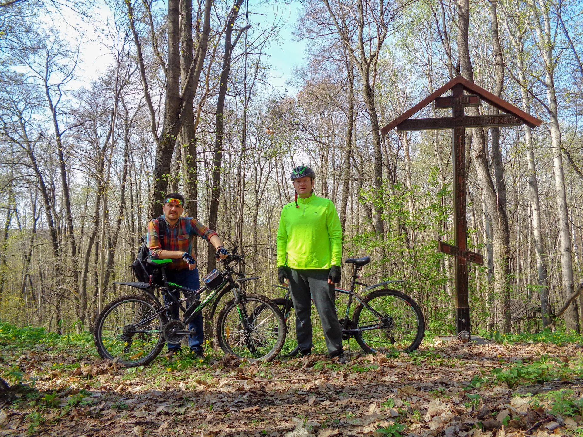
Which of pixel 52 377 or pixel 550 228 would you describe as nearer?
pixel 52 377

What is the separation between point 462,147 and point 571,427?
155 inches

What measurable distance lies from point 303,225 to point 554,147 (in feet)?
29.2

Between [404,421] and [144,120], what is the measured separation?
21.5 m

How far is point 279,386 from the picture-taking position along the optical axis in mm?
3707

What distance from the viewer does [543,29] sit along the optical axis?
12484 mm

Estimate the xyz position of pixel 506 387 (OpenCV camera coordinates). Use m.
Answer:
(1.72, 1.35, 3.17)

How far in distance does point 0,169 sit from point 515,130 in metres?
23.3

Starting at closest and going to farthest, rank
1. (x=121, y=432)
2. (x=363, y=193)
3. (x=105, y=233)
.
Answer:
(x=121, y=432) → (x=363, y=193) → (x=105, y=233)

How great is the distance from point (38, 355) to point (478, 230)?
8521mm

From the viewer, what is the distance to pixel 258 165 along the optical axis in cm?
1764

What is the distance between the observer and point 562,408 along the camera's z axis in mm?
2318

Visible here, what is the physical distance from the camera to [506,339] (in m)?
5.32

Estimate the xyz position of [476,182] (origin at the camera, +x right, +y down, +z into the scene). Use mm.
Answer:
(8505, -1670, 18188)

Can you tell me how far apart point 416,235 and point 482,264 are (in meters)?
3.38

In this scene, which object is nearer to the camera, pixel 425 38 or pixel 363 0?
pixel 363 0

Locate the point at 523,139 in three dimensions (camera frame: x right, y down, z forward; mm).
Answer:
(10635, -3605, 18078)

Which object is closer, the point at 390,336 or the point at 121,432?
the point at 121,432

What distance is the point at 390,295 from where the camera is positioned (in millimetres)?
4895

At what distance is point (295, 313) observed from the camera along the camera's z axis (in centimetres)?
469

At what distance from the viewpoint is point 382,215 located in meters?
8.23

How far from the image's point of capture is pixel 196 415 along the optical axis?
3.06 m

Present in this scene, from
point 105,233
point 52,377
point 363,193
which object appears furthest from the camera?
point 105,233
